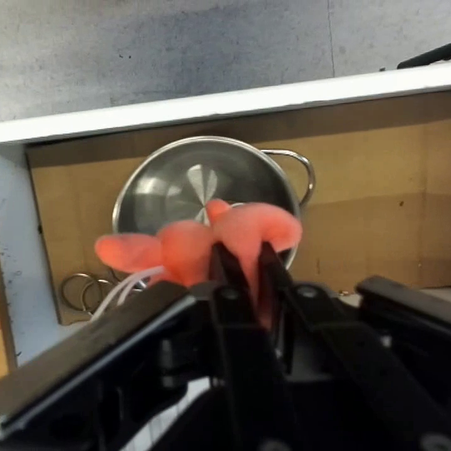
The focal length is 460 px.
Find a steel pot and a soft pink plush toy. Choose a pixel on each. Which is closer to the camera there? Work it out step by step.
Steel pot: at (173, 181), depth: about 30.9 cm
Soft pink plush toy: at (185, 251), depth: about 17.3 cm
Depths: 17.3 < 30.9
Closer to the camera: soft pink plush toy
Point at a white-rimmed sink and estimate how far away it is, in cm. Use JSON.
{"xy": [210, 109], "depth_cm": 25.7}
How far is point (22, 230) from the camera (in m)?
0.325
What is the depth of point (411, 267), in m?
0.352
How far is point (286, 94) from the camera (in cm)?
25.2
